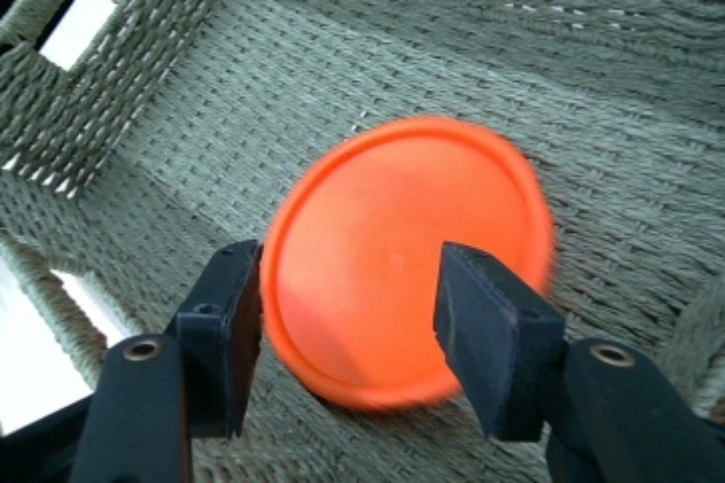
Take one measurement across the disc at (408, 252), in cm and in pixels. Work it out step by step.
Real size ≈ 14.9 cm
Edges: (299, 375), (507, 142)
Size in the image = √((507 - 299)² + (375 - 142)²) = 312 px
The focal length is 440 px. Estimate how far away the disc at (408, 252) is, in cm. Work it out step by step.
Distance = focal length × real size / size in the image = 440 × 14.9 / 312 = 21.0 cm
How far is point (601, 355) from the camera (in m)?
0.07
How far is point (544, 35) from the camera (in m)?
0.24
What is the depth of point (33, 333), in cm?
35.2
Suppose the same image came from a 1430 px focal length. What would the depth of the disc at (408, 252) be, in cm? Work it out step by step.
Distance = focal length × real size / size in the image = 1430 × 14.9 / 312 = 68.3 cm
